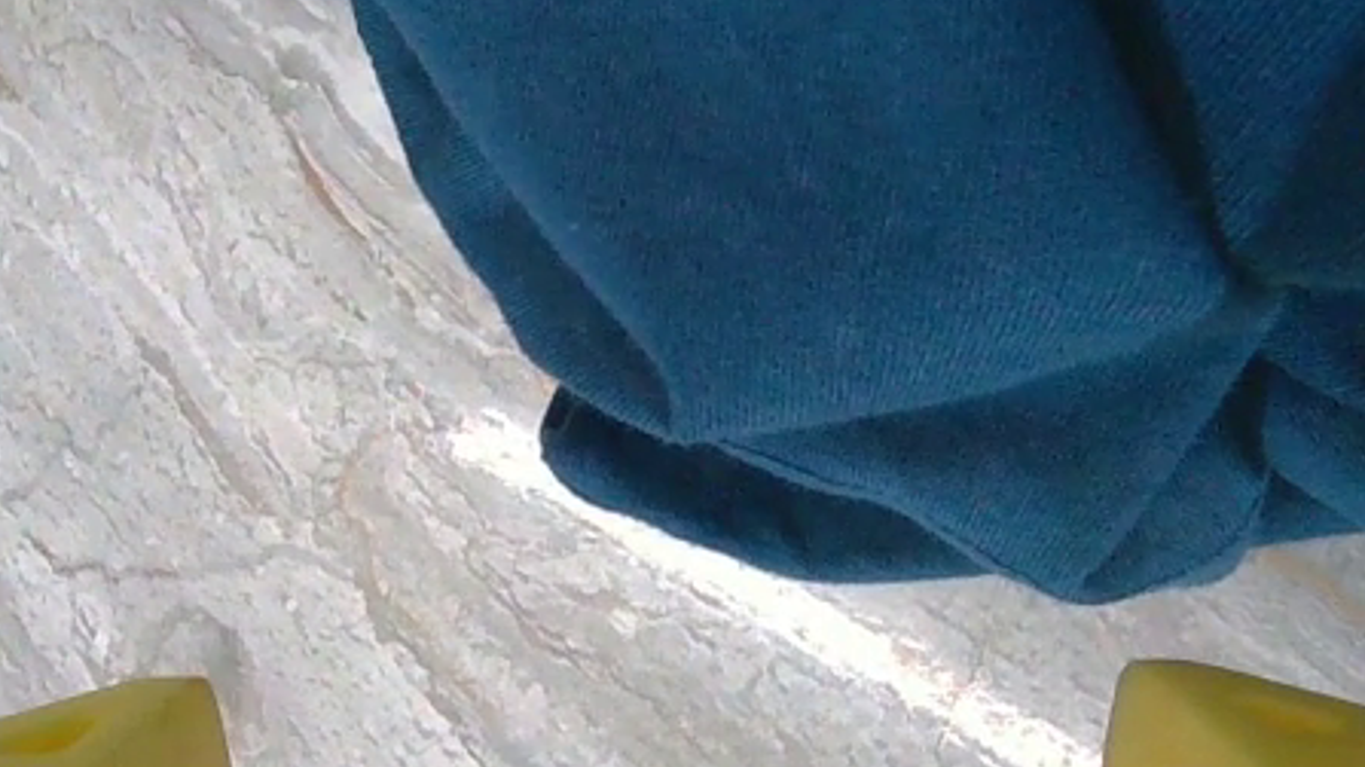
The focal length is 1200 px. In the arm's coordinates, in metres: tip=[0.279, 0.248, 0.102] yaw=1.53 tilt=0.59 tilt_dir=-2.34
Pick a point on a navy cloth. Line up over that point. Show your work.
Navy cloth: at (993, 22)
Spot straight below the gripper: (915, 507)
Error right in the picture ≈ 0.024 m
Error up in the picture ≈ 0.053 m
Picture right, in the arm's axes = (cos(yaw), sin(yaw)) = (cos(1.53), sin(1.53)) = (0.041, 0.999)
Picture up, in the arm's axes = (-sin(yaw), cos(yaw)) = (-0.999, 0.041)
Move = error right × picture right + error up × picture up = 0.024 × (0.041, 0.999) + 0.053 × (-0.999, 0.041) = (-0.052, 0.026) m
Target = tip + move = (0.279, 0.248) + (-0.052, 0.026) = (0.227, 0.274) m
Length of the move = √((-0.052)² + 0.026²) = 0.058 m
Lined up already (within 0.02 m)? 0.058 ≥ 0.02, so no
